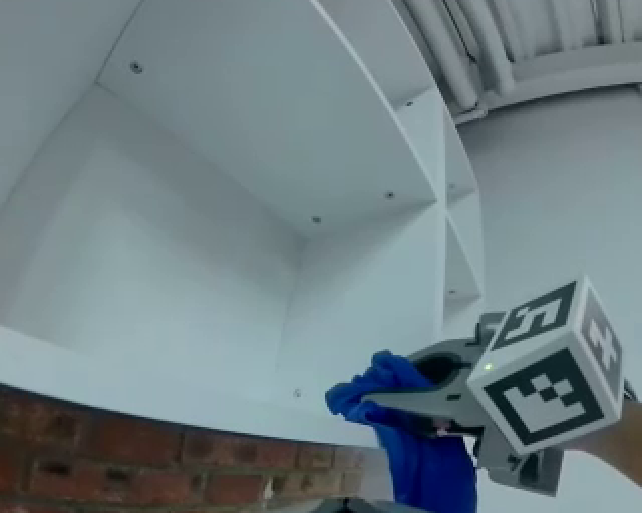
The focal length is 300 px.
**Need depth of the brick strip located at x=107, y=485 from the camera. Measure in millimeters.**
roughly 253 millimeters

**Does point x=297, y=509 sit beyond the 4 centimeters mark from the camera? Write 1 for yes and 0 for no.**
1

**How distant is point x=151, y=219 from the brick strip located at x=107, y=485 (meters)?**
roughly 0.325 meters

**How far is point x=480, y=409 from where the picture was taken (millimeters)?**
roughly 156 millimeters

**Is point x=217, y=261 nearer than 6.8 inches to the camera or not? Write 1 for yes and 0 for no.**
0

